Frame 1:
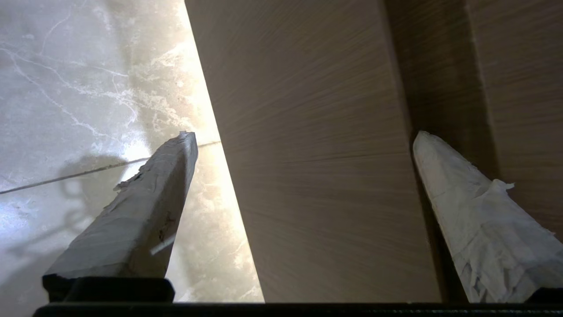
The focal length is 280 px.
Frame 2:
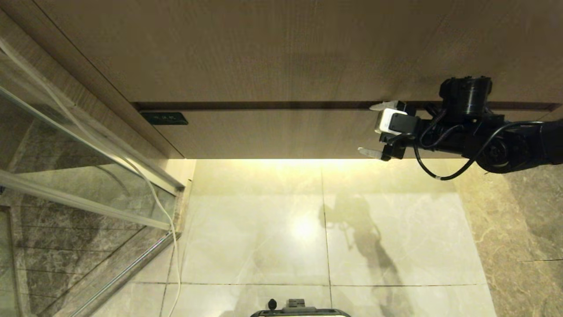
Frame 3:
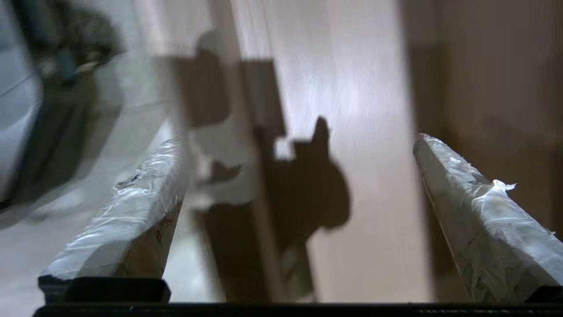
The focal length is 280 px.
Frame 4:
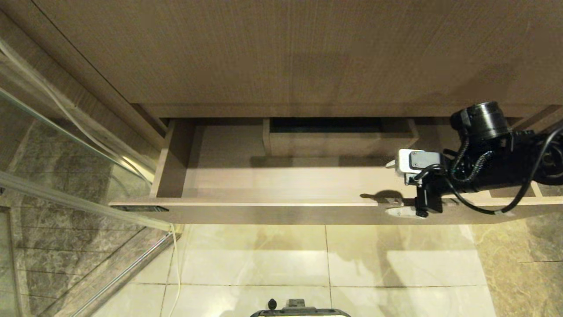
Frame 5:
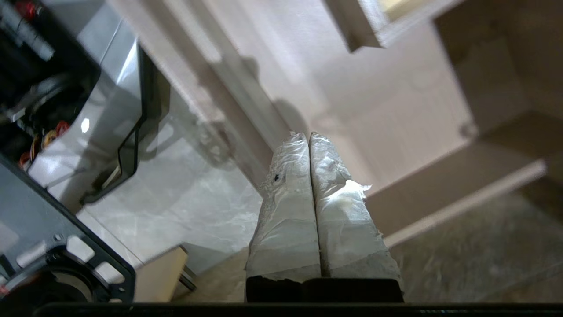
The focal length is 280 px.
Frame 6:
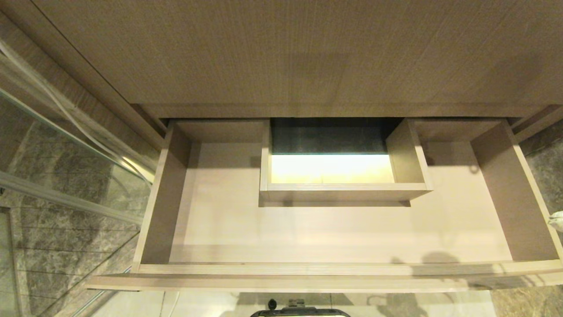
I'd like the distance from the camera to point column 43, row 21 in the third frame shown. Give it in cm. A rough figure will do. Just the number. 31
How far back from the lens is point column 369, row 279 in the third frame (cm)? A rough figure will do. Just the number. 29
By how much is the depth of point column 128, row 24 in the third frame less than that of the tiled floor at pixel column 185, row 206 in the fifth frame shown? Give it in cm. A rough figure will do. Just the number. 32
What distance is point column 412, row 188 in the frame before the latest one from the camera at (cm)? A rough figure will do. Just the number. 49
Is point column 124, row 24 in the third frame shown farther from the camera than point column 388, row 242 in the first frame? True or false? True.
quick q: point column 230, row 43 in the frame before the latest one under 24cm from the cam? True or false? False.
